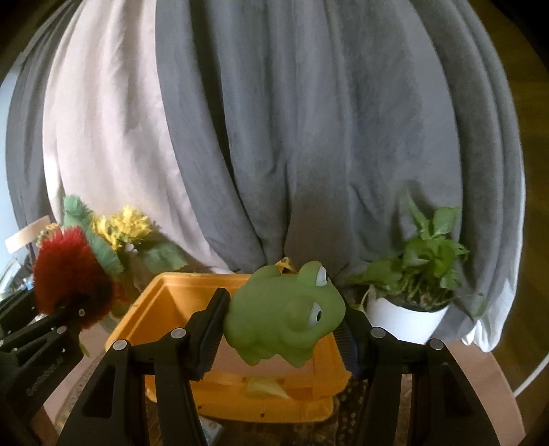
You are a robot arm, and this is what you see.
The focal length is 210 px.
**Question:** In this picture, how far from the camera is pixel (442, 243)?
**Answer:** 0.190 meters.

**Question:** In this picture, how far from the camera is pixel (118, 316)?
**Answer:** 0.290 meters.

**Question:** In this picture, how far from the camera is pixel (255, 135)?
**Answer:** 0.309 meters.

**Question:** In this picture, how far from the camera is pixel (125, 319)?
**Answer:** 0.223 meters.

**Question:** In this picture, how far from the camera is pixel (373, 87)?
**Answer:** 0.258 meters.

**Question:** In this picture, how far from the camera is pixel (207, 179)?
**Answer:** 0.328 meters.

